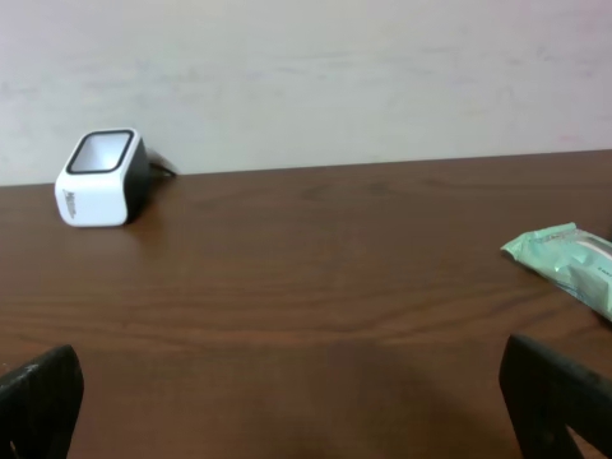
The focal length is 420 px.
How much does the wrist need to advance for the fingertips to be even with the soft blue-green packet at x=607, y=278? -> 196 millimeters.
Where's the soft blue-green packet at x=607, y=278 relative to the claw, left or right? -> Right.
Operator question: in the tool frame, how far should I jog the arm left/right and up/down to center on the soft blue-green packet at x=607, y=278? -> Right by 245 millimeters, then down by 93 millimeters.
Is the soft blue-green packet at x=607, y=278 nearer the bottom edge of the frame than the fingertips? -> No.
